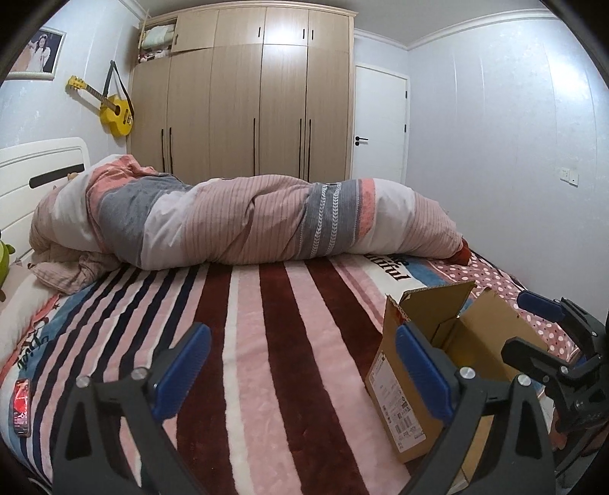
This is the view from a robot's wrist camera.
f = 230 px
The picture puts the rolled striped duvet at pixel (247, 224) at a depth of 23.3 inches.
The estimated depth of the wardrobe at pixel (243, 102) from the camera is 65.2 inches.
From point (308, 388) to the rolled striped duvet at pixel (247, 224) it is 16.8 inches.
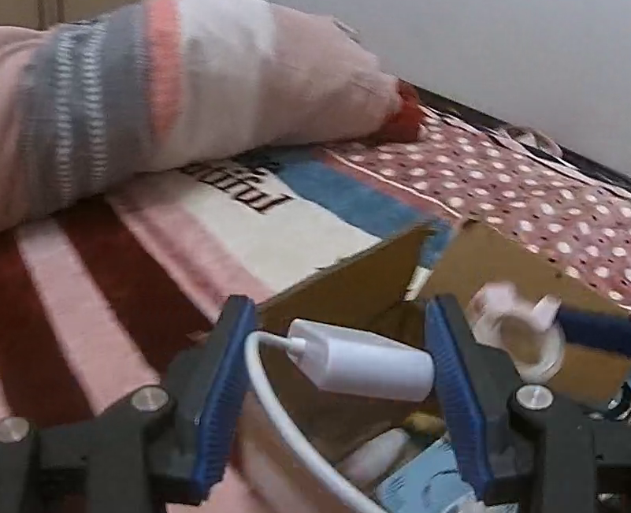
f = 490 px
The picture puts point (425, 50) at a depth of 82.8 inches.
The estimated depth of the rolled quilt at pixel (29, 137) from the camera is 17.9 inches.
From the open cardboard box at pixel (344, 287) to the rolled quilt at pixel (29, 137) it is 16.3 inches.
